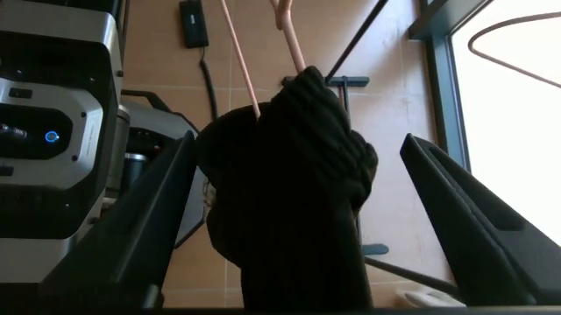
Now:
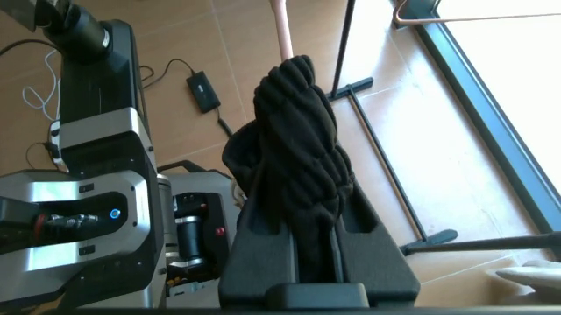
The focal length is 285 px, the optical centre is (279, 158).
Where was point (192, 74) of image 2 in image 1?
[188, 0]
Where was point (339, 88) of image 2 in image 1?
[335, 77]
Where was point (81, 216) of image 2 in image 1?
[4, 127]
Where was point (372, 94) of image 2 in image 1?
[362, 94]
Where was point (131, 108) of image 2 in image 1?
[109, 16]
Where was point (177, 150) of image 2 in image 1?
[145, 78]
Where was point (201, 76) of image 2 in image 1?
[196, 5]
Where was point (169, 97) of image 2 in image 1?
[153, 14]
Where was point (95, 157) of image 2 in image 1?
[43, 58]
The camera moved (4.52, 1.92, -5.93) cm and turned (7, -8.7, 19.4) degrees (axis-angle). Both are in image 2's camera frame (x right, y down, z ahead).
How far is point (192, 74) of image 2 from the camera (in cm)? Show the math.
Match in image 1: (188, 0)
Lens distortion: small
With the camera's turn undone = (188, 0) rotated by (-7, 8.7, -19.4) degrees = (200, 76)
Shift in x = 200 - 192 = 8 px, too small to triangulate
Depth: about 148.5 cm
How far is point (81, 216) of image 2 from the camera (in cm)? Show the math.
Match in image 1: (4, 127)
Lens distortion: too large to triangulate
Depth: about 44.8 cm
